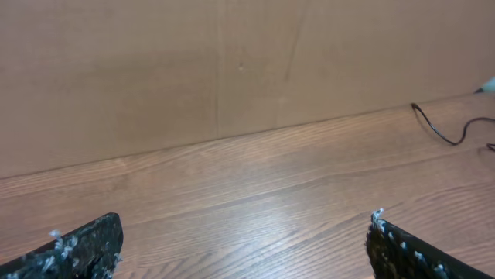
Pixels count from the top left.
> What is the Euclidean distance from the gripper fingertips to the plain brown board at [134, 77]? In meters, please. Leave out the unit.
0.404
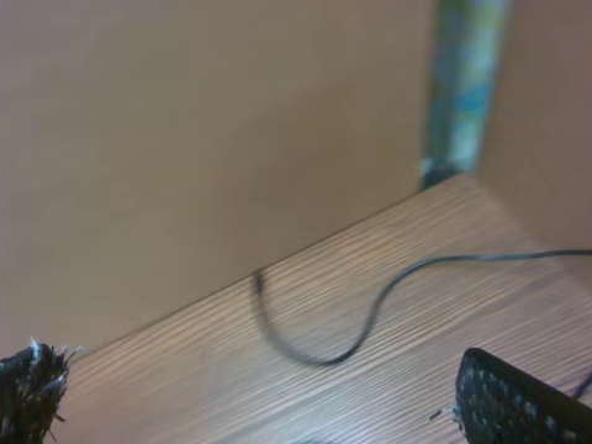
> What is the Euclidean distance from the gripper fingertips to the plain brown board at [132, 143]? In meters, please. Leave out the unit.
0.277
